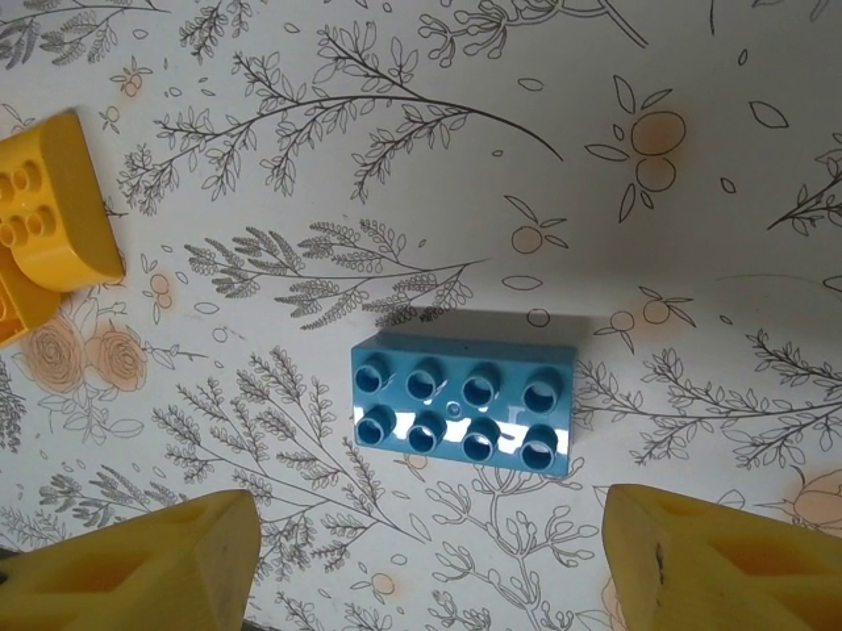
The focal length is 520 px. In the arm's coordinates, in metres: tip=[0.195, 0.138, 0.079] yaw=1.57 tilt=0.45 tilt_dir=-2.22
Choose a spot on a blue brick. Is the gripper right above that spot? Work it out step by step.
Blue brick: pixel (463, 408)
Where the gripper would land: (494, 415)
Error right in the image ≈ -0.009 m
Error up in the image ≈ 0.001 m
Image right, in the arm's axes = (cos(yaw), sin(yaw)) = (cos(1.57), sin(1.57)) = (0.001, 1.000)
Image up, in the arm's axes = (-sin(yaw), cos(yaw)) = (-1.000, 0.001)
Move = error right × image right + error up × image up = -0.009 × (0.001, 1.000) + 0.001 × (-1.000, 0.001) = (-0.001, -0.009) m
New position = tip + move = (0.195, 0.138) + (-0.001, -0.009) = (0.194, 0.129) m
Distance to move = √((-0.001)² + (-0.009)²) = 0.009 m
Lined up (within 0.02 m)? 0.009 < 0.02, so yes
